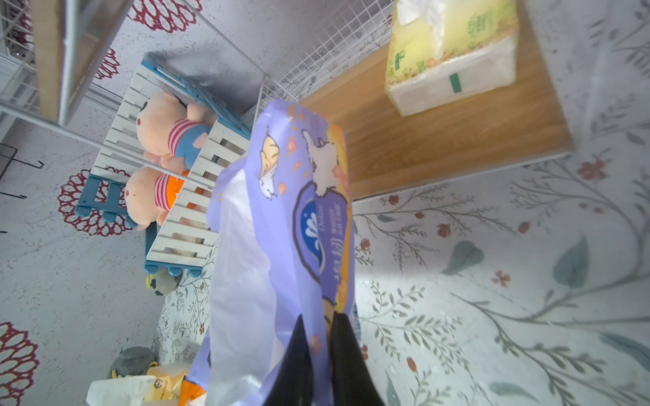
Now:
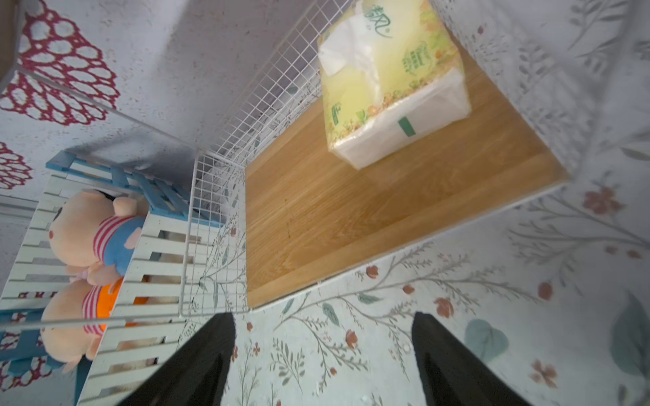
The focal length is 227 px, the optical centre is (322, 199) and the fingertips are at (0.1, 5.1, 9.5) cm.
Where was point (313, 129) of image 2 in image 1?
[369, 76]
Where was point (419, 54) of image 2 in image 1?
[484, 19]
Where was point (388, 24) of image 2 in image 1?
out of view
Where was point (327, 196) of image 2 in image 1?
[371, 135]
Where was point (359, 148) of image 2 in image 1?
[410, 95]
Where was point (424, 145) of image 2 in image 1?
[466, 104]
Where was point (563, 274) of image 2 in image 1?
[541, 217]
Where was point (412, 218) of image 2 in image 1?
[438, 161]
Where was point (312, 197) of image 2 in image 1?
[357, 134]
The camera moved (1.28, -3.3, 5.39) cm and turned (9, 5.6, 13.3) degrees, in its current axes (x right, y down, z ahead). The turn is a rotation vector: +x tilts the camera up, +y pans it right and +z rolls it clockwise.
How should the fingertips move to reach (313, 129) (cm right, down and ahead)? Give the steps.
Match in image 1: (369, 76)
Lens distortion: small, but non-square pixels can throw off triangulation
Depth by eye ≈ 26.8 cm
Right of the camera ≈ -1.0 cm
Down from the camera ≈ -7.7 cm
From the fingertips = (right, down, depth) - fingertips = (-1.0, -7.7, 26.8) - (0.1, 5.1, 9.5) = (-1.1, -12.8, 17.3) cm
If I closed now, would that point be between the fingertips? no
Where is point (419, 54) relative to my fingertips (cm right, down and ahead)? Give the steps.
Match in image 1: (484, 19)
Lens distortion: small, but non-square pixels can throw off triangulation
Depth by eye ≈ 14.1 cm
Right of the camera ≈ 6.1 cm
Down from the camera ≈ -8.4 cm
From the fingertips = (right, down, depth) - fingertips = (6.1, -8.4, 14.1) - (0.1, 5.1, 9.5) = (6.0, -13.5, 4.6) cm
If I closed now, would that point be between the fingertips? no
